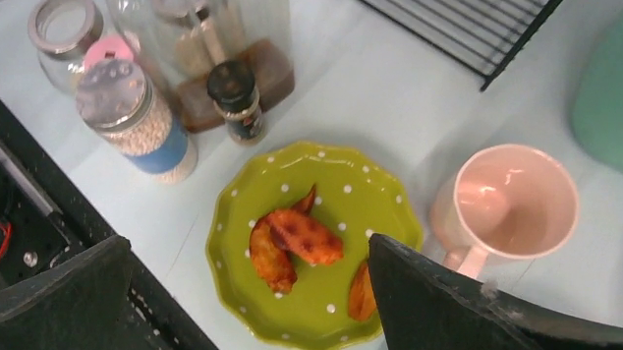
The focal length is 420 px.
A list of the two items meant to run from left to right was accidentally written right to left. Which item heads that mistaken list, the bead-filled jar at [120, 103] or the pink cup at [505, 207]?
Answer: The pink cup.
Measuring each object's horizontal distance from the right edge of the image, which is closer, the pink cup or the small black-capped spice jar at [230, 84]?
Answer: The pink cup.
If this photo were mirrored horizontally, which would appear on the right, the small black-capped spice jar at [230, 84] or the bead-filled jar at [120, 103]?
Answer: The bead-filled jar.
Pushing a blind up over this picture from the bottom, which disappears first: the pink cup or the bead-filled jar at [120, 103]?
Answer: The pink cup.
